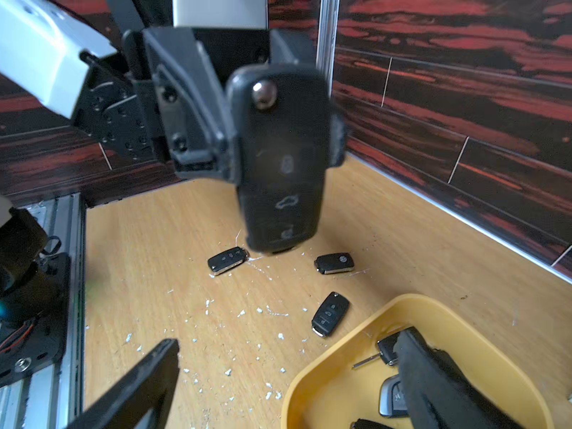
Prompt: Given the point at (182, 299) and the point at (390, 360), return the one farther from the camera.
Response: point at (182, 299)

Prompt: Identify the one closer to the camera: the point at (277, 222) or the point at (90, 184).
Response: point at (277, 222)

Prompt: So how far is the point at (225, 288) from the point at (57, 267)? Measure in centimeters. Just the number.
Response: 29.5

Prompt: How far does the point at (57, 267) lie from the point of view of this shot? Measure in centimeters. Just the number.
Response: 40.8

